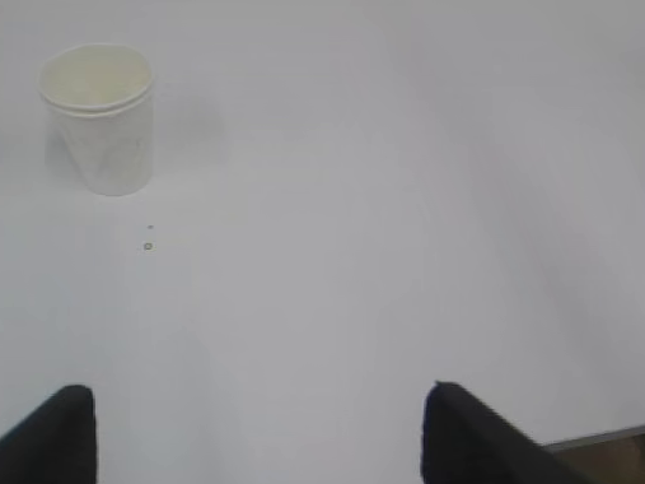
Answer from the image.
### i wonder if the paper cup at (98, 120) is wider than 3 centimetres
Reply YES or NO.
YES

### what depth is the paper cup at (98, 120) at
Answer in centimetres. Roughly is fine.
Depth: 40 centimetres.

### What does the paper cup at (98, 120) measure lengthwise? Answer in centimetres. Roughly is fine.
close to 10 centimetres

